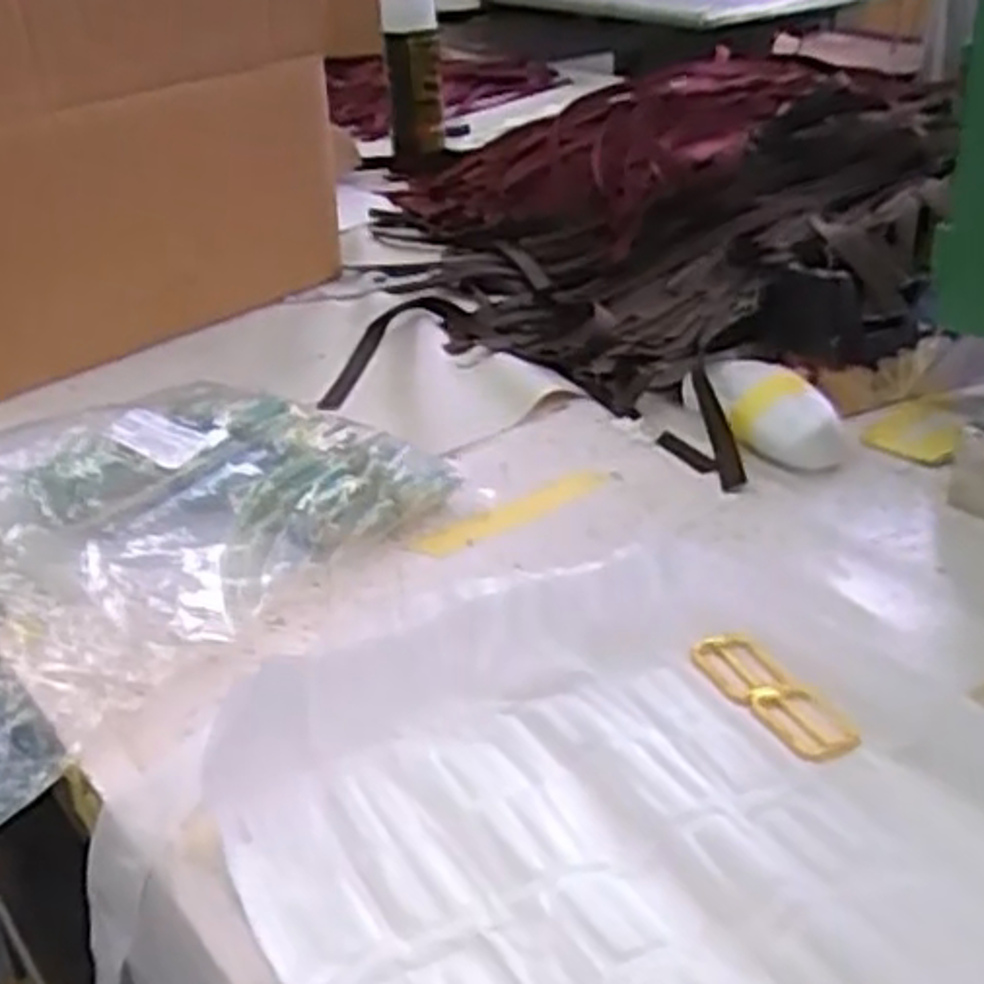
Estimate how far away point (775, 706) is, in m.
0.538
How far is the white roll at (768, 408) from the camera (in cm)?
76.7
